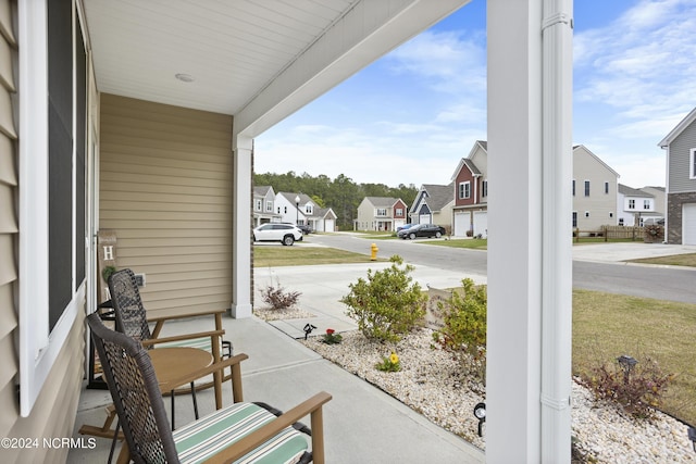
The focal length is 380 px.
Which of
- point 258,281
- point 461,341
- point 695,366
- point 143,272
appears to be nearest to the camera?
point 695,366

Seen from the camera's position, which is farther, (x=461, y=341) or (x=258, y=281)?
(x=258, y=281)

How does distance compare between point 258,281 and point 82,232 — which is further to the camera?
point 258,281

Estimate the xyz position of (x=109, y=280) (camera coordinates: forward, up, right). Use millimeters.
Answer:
(2121, -275, -1341)

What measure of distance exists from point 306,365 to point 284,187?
79.4 feet

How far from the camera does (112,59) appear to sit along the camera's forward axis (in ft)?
10.5

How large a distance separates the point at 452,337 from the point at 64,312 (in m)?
2.33

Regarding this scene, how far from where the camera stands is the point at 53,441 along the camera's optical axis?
1340 mm

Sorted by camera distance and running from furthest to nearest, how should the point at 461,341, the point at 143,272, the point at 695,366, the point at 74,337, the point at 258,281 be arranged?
the point at 258,281
the point at 143,272
the point at 461,341
the point at 74,337
the point at 695,366

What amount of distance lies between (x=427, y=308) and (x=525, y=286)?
254cm

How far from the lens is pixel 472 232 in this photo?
3.19m

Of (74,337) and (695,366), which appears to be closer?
(695,366)

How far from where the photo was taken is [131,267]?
14.1 ft

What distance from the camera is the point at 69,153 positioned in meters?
1.54

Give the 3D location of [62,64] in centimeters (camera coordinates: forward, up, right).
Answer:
(136, 60, -103)

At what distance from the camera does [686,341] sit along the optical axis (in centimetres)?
160

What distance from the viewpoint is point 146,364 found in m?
1.08

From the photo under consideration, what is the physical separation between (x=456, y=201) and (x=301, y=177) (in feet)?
72.9

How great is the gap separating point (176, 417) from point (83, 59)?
7.36 ft

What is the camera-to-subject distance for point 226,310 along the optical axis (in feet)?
15.8

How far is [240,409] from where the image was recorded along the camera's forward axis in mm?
1596

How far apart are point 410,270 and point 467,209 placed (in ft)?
2.53

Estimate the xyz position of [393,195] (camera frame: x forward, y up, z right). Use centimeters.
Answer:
(767, 75, 92)
